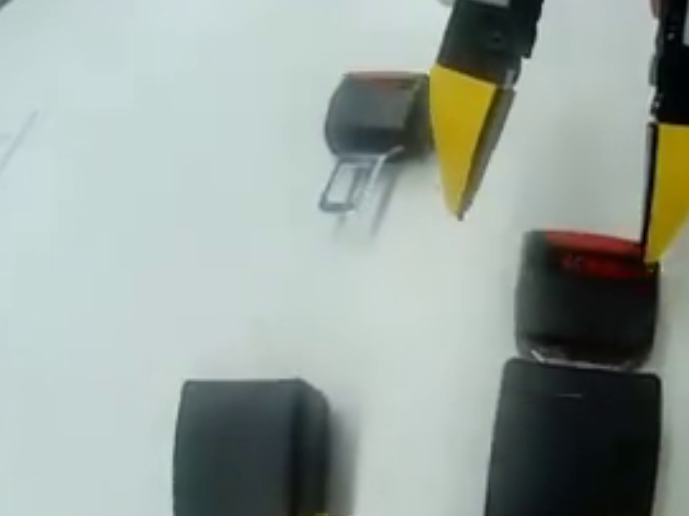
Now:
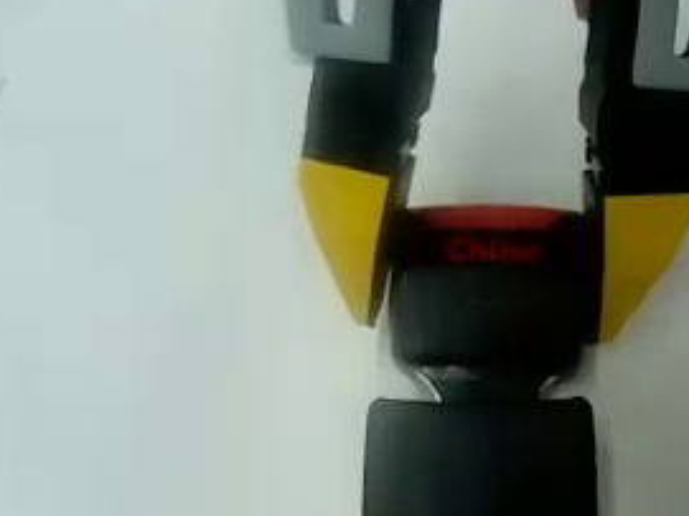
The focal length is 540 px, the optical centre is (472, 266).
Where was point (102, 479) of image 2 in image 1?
[57, 412]
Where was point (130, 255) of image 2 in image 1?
[102, 266]
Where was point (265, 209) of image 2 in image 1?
[189, 244]
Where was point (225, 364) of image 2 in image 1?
[142, 346]
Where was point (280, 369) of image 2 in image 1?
[173, 353]
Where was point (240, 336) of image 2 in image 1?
[155, 329]
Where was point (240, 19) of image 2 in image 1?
[209, 89]
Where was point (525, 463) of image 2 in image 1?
[254, 420]
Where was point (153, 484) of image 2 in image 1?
[86, 418]
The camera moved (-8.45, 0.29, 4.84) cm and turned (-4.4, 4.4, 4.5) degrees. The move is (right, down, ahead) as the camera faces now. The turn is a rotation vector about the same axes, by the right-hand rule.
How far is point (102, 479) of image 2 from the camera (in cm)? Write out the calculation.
In image 1: (57, 412)
Lens distortion: too large to triangulate
Depth by eye ≈ 12.8 cm
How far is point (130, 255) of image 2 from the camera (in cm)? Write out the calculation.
In image 1: (102, 266)
Lens distortion: too large to triangulate
Depth by eye ≈ 16.7 cm
